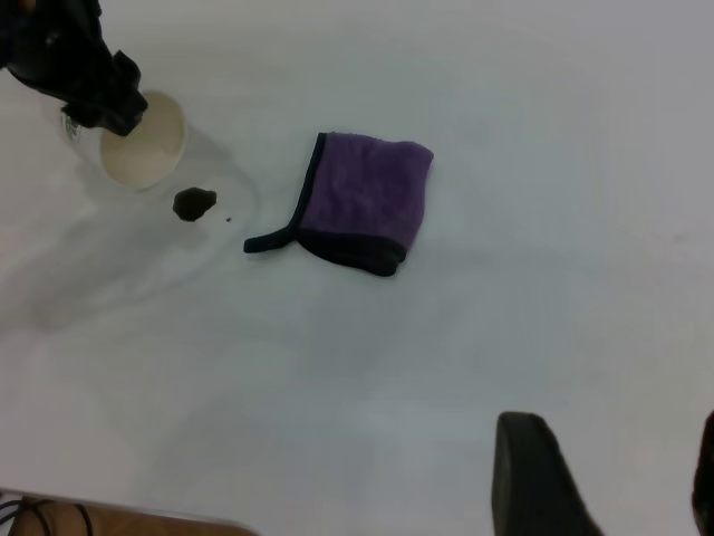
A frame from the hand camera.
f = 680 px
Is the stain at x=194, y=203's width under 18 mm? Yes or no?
no
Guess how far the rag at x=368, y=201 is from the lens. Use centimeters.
It's about 57.8 cm away.
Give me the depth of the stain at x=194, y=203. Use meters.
Close to 0.611 m.
